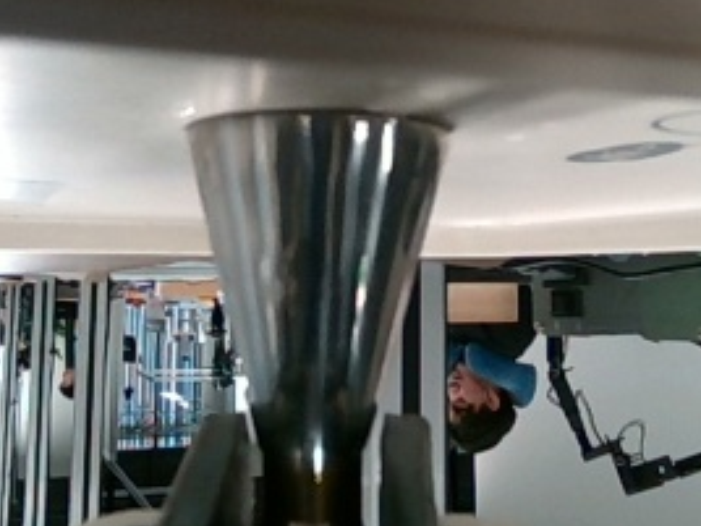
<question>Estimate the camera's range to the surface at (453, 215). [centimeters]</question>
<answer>33 centimeters</answer>
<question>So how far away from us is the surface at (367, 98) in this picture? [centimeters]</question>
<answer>13 centimeters</answer>
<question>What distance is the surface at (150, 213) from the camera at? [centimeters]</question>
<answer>29 centimeters</answer>
